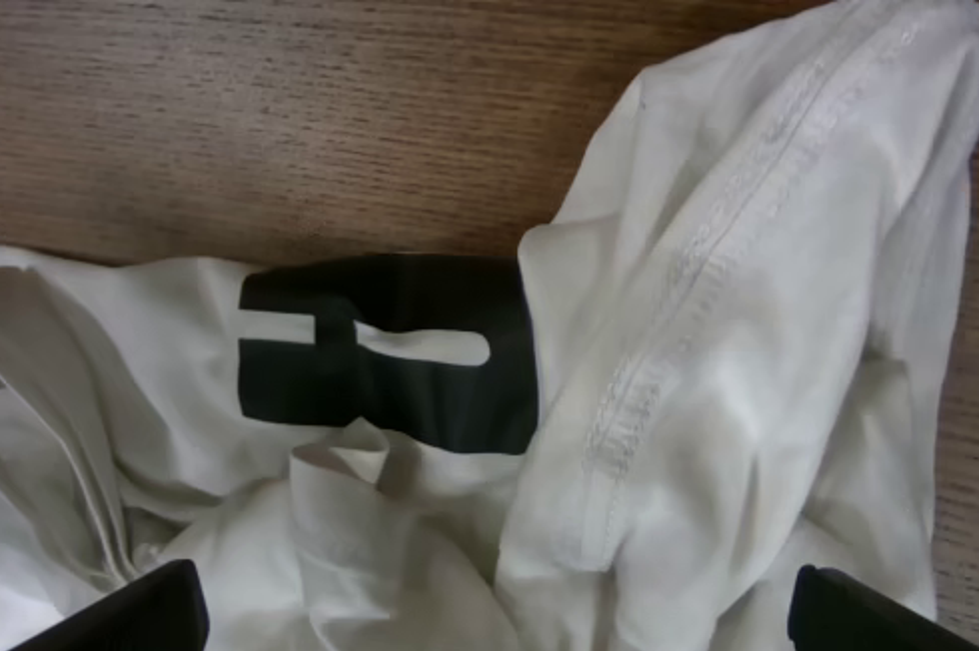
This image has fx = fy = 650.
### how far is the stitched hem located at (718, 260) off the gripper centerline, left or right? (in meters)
0.036 to the right

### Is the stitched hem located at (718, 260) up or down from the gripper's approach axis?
up

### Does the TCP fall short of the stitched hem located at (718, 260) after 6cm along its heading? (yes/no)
No

